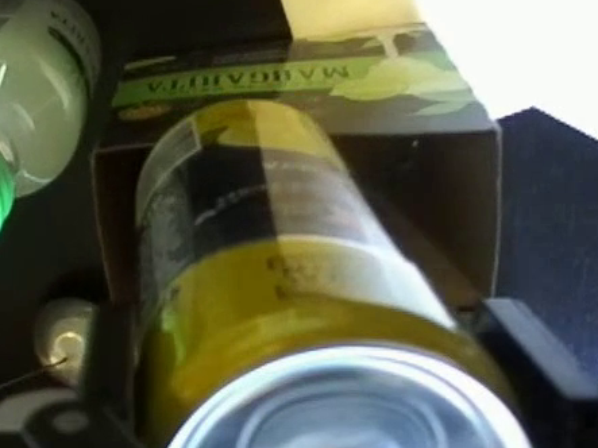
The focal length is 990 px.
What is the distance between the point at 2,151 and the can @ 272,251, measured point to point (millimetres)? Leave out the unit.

102

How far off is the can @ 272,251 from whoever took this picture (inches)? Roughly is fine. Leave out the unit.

6

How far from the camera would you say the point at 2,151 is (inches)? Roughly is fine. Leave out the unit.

9

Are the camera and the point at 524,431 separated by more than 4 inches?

Yes

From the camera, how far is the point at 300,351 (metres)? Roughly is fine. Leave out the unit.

0.14

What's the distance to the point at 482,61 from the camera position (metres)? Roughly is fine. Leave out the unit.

0.38

